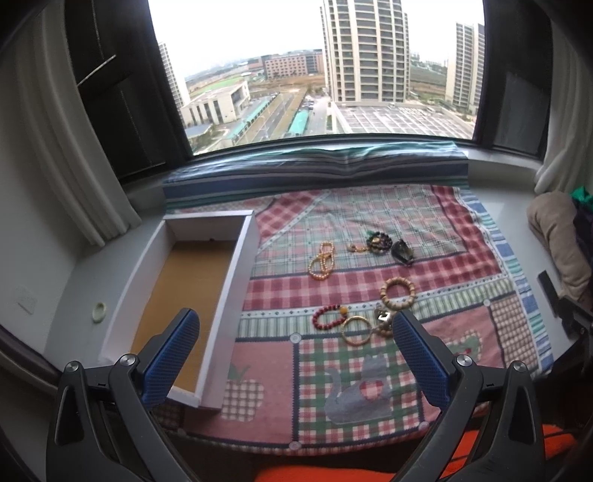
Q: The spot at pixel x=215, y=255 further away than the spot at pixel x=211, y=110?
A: No
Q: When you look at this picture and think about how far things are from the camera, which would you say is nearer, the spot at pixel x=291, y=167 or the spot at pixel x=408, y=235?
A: The spot at pixel x=408, y=235.
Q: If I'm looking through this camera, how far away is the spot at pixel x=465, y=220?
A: It's 0.606 m away.
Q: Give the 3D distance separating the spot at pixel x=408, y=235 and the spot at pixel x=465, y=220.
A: The distance is about 0.242 m.
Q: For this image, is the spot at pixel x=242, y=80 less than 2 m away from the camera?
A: Yes
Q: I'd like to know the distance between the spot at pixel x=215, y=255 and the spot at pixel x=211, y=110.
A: Just about 0.558 m.
